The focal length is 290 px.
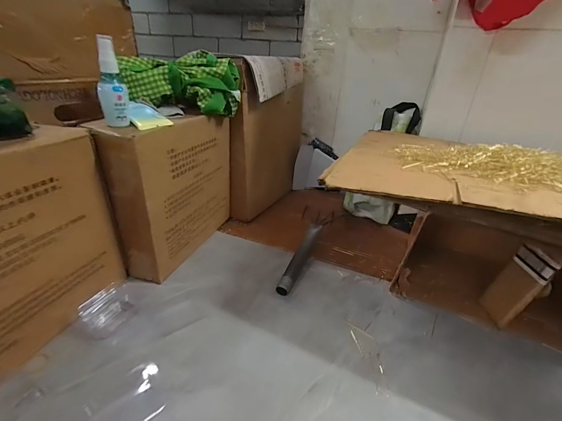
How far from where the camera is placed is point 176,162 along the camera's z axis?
51.1 cm

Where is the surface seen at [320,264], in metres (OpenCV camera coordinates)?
(0.083, 0.115, 0.625)

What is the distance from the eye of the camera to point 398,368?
1.396 feet

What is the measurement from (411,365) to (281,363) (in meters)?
0.191

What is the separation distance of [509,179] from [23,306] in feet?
2.189

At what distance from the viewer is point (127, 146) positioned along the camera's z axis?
1.406ft

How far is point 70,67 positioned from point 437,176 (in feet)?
2.349

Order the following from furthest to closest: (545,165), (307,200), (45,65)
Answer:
(307,200) → (45,65) → (545,165)

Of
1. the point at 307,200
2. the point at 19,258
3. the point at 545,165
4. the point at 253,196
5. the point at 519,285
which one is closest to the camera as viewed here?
the point at 19,258

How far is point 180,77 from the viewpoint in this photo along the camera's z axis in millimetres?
547

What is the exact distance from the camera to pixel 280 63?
0.720m

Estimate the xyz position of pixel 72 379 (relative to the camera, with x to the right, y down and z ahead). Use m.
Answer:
(-0.270, 0.218, 0.381)

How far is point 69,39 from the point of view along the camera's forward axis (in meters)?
0.596

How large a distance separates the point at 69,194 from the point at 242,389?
35.6 cm

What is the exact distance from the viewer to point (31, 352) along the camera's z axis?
407 millimetres

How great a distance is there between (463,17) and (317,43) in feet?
1.238

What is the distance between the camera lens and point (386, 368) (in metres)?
0.423

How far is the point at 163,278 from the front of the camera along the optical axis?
0.550 metres

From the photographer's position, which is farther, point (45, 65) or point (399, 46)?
point (399, 46)

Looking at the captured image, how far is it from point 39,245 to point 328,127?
2.560ft

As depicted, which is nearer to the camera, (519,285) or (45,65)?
(519,285)

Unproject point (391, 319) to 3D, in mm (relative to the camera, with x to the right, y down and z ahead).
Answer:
(188, 185, 500)

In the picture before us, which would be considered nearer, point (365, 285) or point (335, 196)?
point (365, 285)
